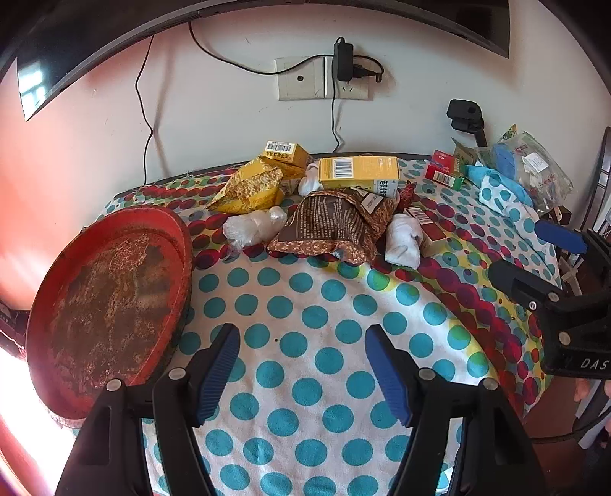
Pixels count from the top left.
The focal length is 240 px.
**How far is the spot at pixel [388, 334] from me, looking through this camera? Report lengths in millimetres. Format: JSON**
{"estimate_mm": 197}

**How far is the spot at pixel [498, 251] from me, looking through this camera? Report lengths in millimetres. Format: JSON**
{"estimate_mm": 250}

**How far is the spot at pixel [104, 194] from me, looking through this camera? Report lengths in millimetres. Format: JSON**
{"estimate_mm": 404}

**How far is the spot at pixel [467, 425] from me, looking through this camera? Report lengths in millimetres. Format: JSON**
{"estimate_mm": 53}

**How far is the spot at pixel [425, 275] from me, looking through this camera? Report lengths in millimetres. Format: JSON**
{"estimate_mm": 235}

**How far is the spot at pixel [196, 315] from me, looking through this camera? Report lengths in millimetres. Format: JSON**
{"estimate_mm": 215}

